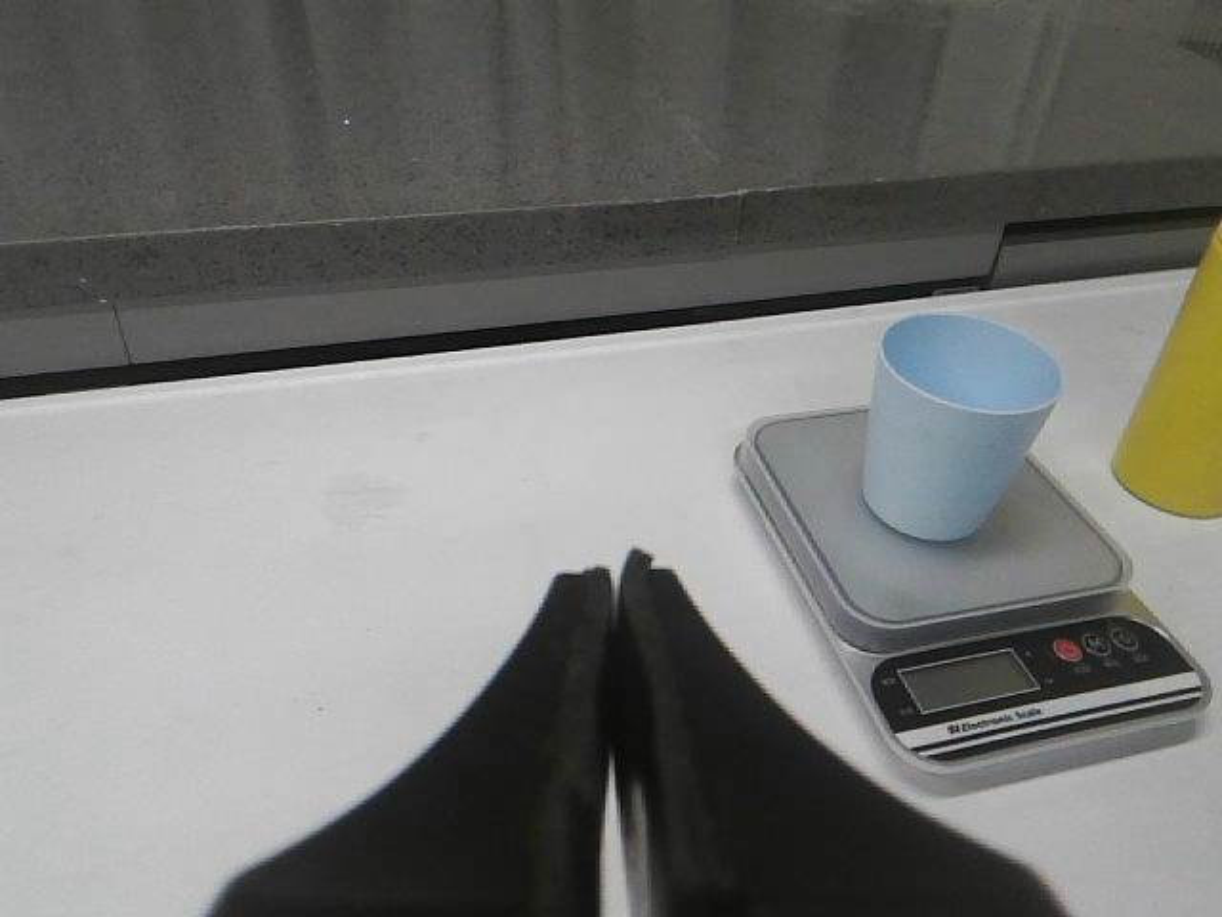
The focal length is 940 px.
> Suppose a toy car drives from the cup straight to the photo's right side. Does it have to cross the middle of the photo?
no
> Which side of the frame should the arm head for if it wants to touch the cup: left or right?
right
